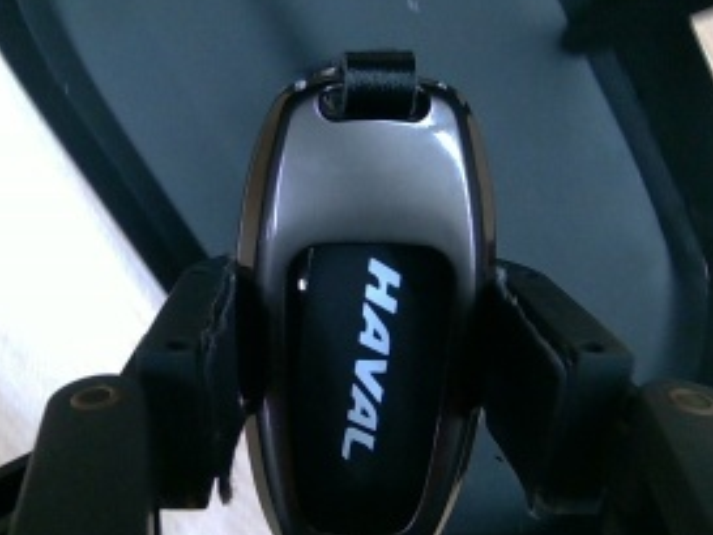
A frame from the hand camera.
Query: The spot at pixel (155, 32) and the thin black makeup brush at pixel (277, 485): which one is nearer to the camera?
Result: I can't see the thin black makeup brush here.
Query: Depth to the silver-and-black key fob at pixel (359, 309), please.
Result: roughly 0.085m
